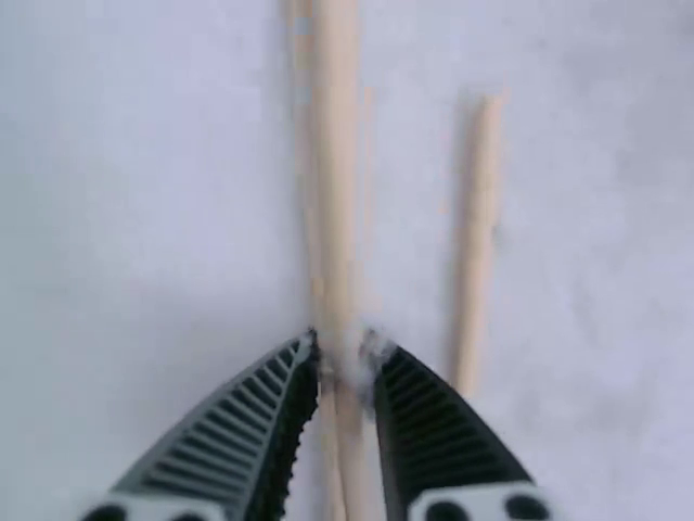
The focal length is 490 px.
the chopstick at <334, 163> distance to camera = 10.6 cm.
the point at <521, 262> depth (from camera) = 11.2 cm.
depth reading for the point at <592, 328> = 11.6 cm.
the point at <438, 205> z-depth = 10.9 cm.
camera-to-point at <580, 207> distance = 10.7 cm.
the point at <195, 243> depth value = 11.5 cm.
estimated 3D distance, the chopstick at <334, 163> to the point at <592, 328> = 7.2 cm.
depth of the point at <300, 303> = 11.8 cm.
